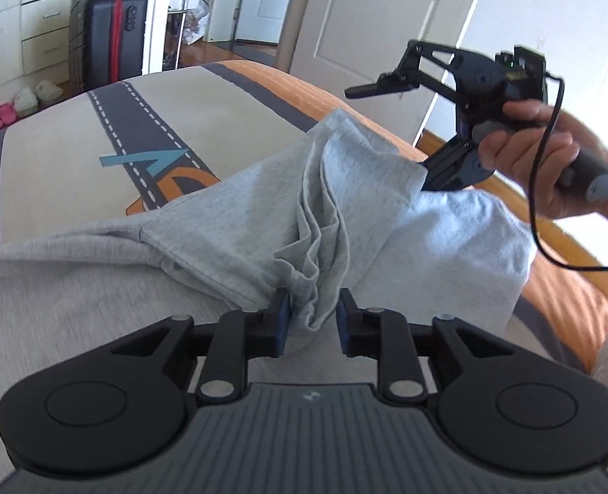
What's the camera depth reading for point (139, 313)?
157 mm.
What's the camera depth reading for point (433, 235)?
248 mm.
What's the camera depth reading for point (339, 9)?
1227 mm.
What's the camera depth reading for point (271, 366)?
158 mm.
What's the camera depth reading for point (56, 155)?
234 mm.
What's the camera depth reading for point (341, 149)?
225 mm.
